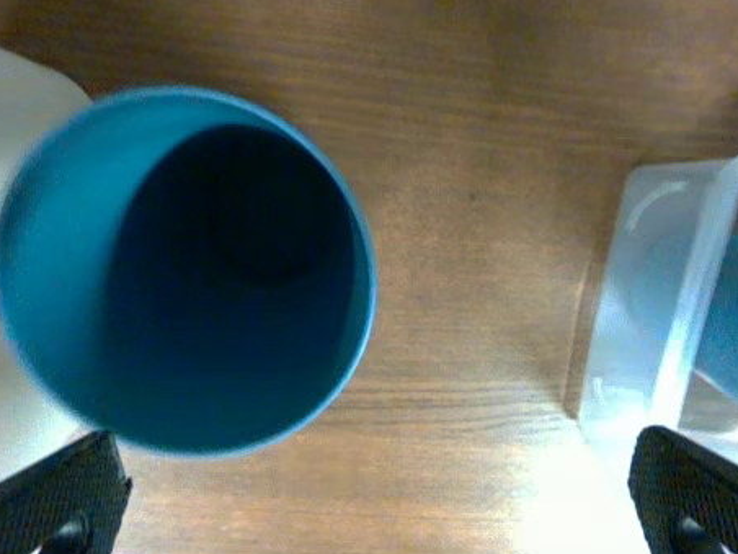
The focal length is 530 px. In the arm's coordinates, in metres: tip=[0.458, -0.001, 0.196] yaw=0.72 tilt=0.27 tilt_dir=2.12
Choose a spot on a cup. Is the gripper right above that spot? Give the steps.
Cup: at (183, 281)
Where the gripper would land: (364, 261)
Gap right in the image ≈ -0.079 m
Gap up in the image ≈ 0.003 m
Image right, in the arm's axes = (cos(yaw), sin(yaw)) = (cos(0.72), sin(0.72)) = (0.752, 0.659)
Image up, in the arm's axes = (-sin(yaw), cos(yaw)) = (-0.659, 0.752)
Move = gap right × image right + gap up × image up = -0.079 × (0.752, 0.659) + 0.003 × (-0.659, 0.752) = (-0.061, -0.050) m
Goal = tip + move = (0.458, -0.001) + (-0.061, -0.050) = (0.397, -0.051) m
Length of the move = √((-0.061)² + (-0.050)²) = 0.079 m
Lined up (within 0.02 m)? 0.079 ≥ 0.02, so no
